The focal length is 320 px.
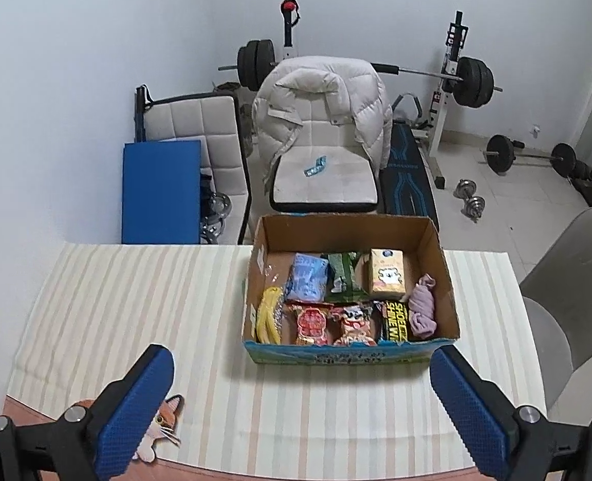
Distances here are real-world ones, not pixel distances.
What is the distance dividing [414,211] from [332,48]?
3.674ft

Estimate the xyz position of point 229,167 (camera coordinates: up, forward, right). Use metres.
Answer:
(0.263, 1.110, -0.240)

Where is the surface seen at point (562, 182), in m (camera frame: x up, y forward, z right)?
(0.519, 1.918, 2.225)

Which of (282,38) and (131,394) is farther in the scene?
(282,38)

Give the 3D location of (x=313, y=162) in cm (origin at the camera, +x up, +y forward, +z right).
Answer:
(32.5, 129.8, 7.1)

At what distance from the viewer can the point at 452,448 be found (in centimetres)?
38.4

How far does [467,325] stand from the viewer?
523mm

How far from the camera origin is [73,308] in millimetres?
565

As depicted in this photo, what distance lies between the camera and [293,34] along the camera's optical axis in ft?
5.071

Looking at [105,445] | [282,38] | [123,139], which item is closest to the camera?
[105,445]

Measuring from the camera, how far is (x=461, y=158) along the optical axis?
79.07 inches

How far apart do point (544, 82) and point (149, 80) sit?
8.237ft

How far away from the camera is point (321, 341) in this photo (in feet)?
1.583

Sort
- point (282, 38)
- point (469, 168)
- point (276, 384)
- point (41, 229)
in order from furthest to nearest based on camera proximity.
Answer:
1. point (469, 168)
2. point (282, 38)
3. point (41, 229)
4. point (276, 384)

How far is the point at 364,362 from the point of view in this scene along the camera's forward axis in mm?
470

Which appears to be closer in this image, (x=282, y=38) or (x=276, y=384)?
(x=276, y=384)

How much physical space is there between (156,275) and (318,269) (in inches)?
13.34

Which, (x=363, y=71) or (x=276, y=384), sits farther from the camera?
(x=363, y=71)

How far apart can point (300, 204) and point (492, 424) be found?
1112 millimetres

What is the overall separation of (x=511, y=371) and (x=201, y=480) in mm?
570

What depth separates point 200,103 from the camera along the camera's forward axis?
0.964m

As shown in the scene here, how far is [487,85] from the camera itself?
4.386 feet

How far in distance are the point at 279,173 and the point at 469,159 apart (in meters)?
1.558
